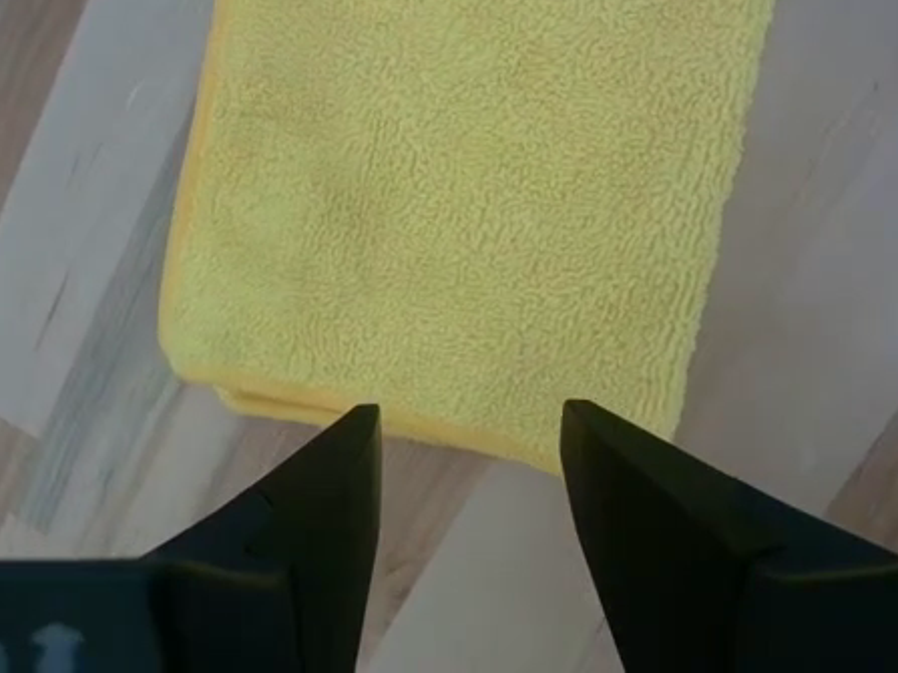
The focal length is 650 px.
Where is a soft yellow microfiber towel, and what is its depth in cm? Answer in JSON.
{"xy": [467, 143], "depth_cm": 18.3}
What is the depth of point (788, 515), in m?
0.066
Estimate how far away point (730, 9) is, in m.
0.170
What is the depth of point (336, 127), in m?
0.188
